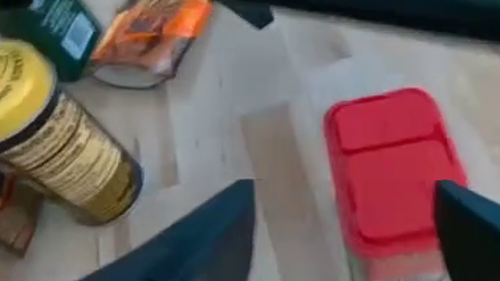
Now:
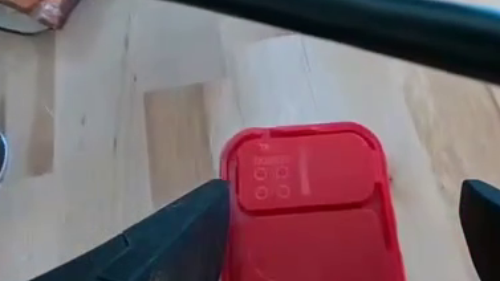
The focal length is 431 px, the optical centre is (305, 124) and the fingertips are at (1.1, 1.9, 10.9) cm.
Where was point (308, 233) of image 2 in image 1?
[391, 159]
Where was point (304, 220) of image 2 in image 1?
[386, 152]
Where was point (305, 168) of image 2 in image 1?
[383, 120]
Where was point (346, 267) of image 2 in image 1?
[422, 176]
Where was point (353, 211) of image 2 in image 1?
[421, 142]
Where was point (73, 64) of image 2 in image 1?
[183, 104]
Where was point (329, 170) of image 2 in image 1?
[400, 118]
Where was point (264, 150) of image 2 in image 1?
[352, 112]
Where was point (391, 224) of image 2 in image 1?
[452, 148]
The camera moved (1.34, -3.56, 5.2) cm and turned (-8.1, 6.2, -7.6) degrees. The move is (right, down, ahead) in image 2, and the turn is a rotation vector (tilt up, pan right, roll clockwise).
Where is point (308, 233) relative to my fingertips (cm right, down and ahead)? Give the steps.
In image 1: (391, 159)
Lens distortion: small
Corrected for the turn = (391, 159) rotated by (8.1, -6.2, 7.6) degrees = (342, 106)
Shift in y = 106 - 233 = -127 px
Pixels from centre = 106 - 124 = -18 px
Depth = (focal length * move down - pixels from centre * move ahead) / shift = (431 * (-3.56) - (-18) * 5.2) / (-127) = (-1534.36 - (-93.6)) / (-127) = -1440.76 / (-127) = 11.3 cm
Right of the camera = (x - centre x) * depth / focal length = (308 - 305) * 11.3 / 431 = 0.1 cm
Down from the camera = (y - centre y) * depth / focal length = (233 - 124) * 11.3 / 431 = 2.9 cm
Offset = (right, down, depth) - fingertips = (0.1, 2.9, 11.3) - (1.1, 1.9, 10.9) = (-1.0, 1.0, 0.4) cm
Is that point where the fingertips would close? maybe
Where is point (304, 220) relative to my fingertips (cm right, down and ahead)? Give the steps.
In image 1: (386, 152)
Lens distortion: small
Corrected for the turn = (386, 152) rotated by (8.1, -6.2, 7.6) degrees = (338, 98)
Shift in y = 98 - 220 = -122 px
Pixels from centre = 98 - 124 = -26 px
Depth = (focal length * move down - pixels from centre * move ahead) / shift = (431 * (-3.56) - (-26) * 5.2) / (-122) = (-1534.36 - (-135.2)) / (-122) = -1399.16 / (-122) = 11.5 cm
Right of the camera = (x - centre x) * depth / focal length = (304 - 305) * 11.5 / 431 = 0.0 cm
Down from the camera = (y - centre y) * depth / focal length = (220 - 124) * 11.5 / 431 = 2.6 cm
Offset = (right, down, depth) - fingertips = (0.0, 2.6, 11.5) - (1.1, 1.9, 10.9) = (-1.1, 0.7, 0.6) cm
Is that point where the fingertips would close? yes
